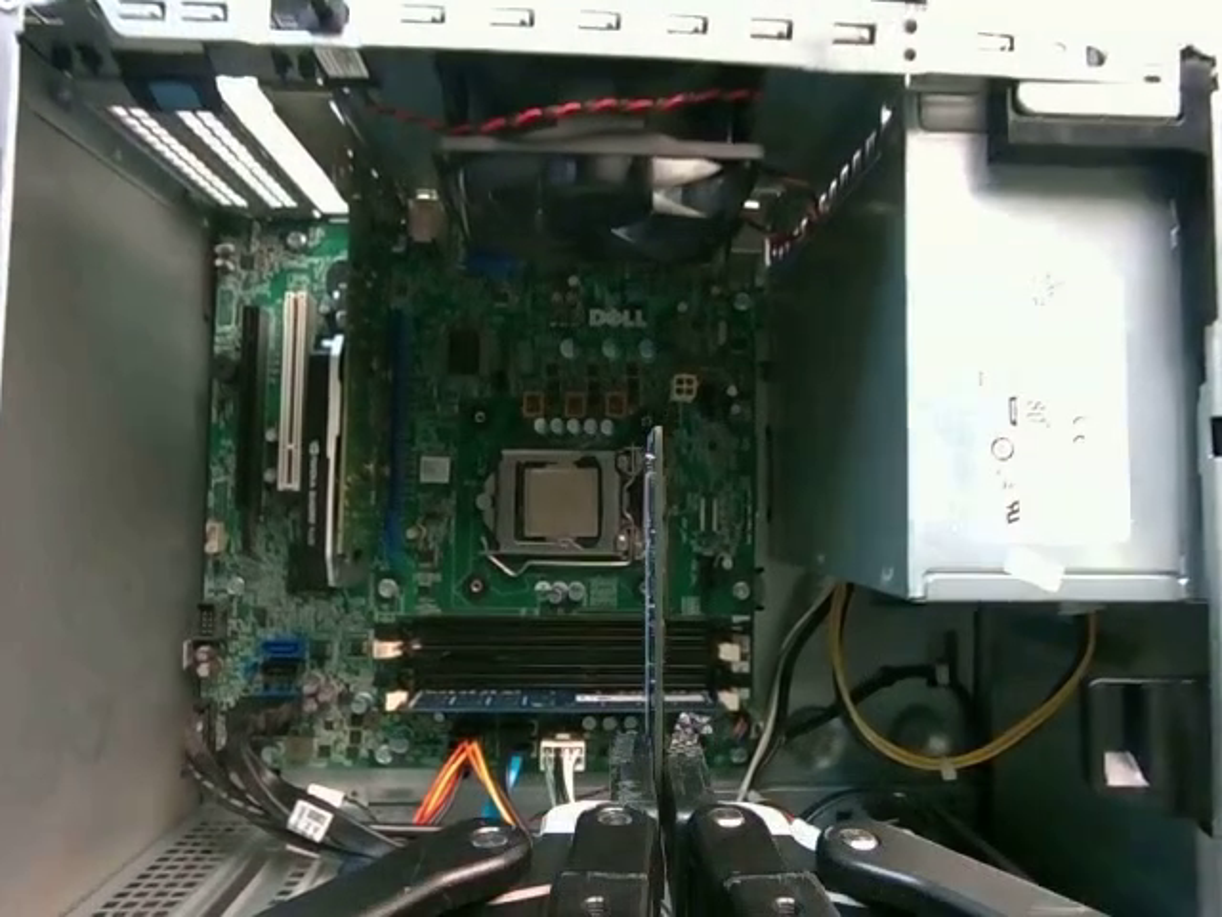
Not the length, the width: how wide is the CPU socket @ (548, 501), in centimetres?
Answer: Roughly 6.1 cm.
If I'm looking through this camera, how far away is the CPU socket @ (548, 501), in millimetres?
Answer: 334 mm or so.
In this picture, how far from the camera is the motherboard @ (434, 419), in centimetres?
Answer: It's 33.9 cm away.
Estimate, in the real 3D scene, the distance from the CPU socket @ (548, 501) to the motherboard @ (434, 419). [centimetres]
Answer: 6.4 cm or so.
